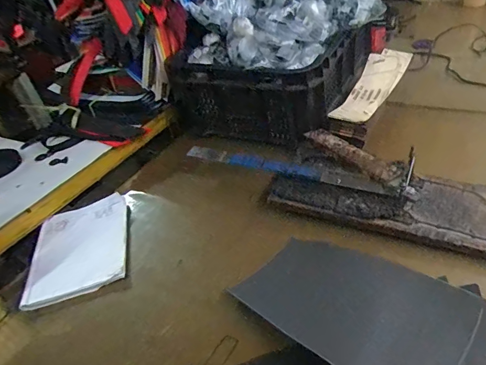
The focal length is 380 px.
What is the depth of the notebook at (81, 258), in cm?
67.6
